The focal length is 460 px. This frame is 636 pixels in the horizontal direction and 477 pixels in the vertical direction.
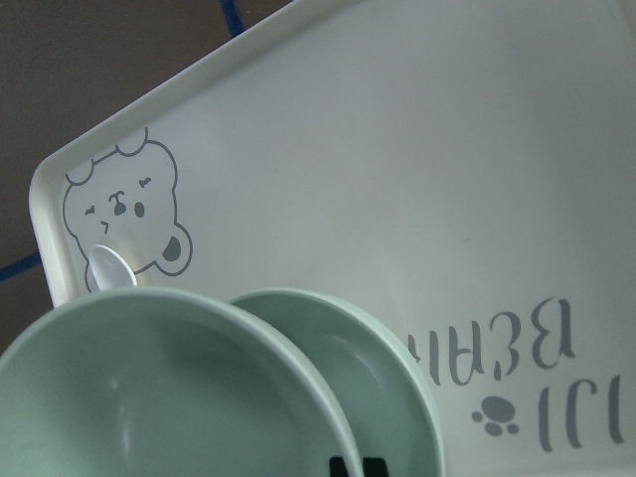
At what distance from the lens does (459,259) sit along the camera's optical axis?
8.62 inches

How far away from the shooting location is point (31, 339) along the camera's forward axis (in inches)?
7.07

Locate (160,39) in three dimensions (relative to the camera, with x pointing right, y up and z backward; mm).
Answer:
(-101, 126, -293)

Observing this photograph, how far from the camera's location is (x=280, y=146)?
0.845 ft

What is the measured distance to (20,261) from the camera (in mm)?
363

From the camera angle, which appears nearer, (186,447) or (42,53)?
(186,447)

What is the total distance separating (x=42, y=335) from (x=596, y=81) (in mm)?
248

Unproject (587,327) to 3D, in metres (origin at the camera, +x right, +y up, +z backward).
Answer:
(0.115, -0.039, -0.197)

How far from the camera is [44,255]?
333 millimetres

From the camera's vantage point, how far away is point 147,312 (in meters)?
0.18

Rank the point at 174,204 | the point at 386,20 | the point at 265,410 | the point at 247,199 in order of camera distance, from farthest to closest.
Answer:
1. the point at 174,204
2. the point at 247,199
3. the point at 386,20
4. the point at 265,410

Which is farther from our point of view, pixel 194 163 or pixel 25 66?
pixel 25 66

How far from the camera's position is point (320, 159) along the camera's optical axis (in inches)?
9.75

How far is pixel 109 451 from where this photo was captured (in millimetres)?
197

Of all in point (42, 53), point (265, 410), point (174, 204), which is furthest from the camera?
point (42, 53)

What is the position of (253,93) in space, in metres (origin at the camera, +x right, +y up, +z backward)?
(-0.037, 0.082, -0.264)

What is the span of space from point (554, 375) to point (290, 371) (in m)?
0.12

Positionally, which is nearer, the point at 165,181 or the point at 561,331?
the point at 561,331

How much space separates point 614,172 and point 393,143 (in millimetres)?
97

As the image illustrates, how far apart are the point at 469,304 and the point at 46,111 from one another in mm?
327

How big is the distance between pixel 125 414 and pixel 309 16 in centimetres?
21.5

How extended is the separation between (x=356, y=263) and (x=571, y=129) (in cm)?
11.6

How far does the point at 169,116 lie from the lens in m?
0.29
